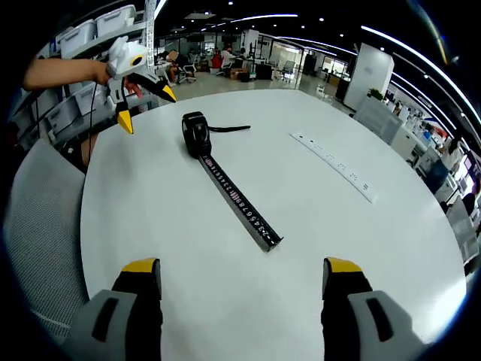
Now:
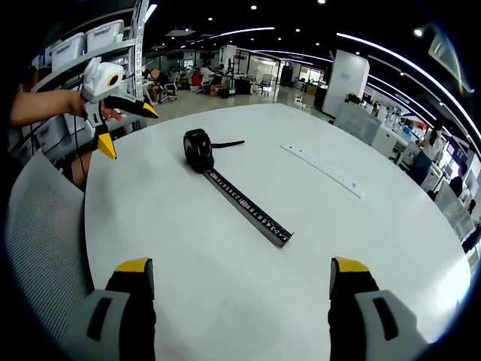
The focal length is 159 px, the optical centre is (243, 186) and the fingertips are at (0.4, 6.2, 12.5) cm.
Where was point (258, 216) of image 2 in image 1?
[247, 212]
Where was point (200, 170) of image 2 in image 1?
[196, 155]
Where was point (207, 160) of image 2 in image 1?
[203, 145]
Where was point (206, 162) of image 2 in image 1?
[202, 147]
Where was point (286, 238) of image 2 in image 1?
[274, 242]
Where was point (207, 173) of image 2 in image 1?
[203, 159]
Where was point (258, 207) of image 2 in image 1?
[248, 201]
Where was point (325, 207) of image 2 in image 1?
[329, 208]
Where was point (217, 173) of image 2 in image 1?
[213, 159]
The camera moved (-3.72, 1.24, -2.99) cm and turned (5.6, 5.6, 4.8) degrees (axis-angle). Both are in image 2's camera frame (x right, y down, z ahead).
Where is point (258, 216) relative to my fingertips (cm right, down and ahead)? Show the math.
In image 1: (247, 212)
Lens distortion: small
With the camera's turn undone = (247, 212) rotated by (-5.6, -5.6, -4.8) degrees = (234, 229)
Shift in x = 234 - 258 = -24 px
Pixels from centre = 234 - 243 = -9 px
Depth = (focal length · move right - pixels from centre · move ahead) / shift = (159 · (-3.72) - (-9) · (-2.99)) / (-24) = (-591.48 - 26.91) / (-24) = -618.39 / (-24) = 25.8 cm
Right of the camera = (x - centre x) · depth / focal length = (258 - 243) · 25.8 / 159 = 2.4 cm
Down from the camera = (y - centre y) · depth / focal length = (216 - 186) · 25.8 / 159 = 4.9 cm
From the fingertips = (right, down, depth) - fingertips = (2.4, 4.9, 25.8) - (0.4, 6.2, 12.5) = (2.0, -1.3, 13.3) cm
Between the fingers? no
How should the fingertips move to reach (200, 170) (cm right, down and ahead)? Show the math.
In image 1: (196, 155)
Lens distortion: small
With the camera's turn undone = (196, 155) rotated by (-5.6, -5.6, -4.8) degrees = (177, 175)
Shift in x = 177 - 200 = -23 px
Pixels from centre = 177 - 243 = -66 px
Depth = (focal length · move right - pixels from centre · move ahead) / shift = (159 · (-3.72) - (-66) · (-2.99)) / (-23) = (-591.48 - 197.34) / (-23) = -788.82 / (-23) = 34.3 cm
Right of the camera ≈ -9.6 cm
Down from the camera ≈ -3.5 cm
From the fingertips = (right, down, depth) - fingertips = (-9.6, -3.5, 34.3) - (0.4, 6.2, 12.5) = (-10.0, -9.7, 21.8) cm
Between the fingers? no
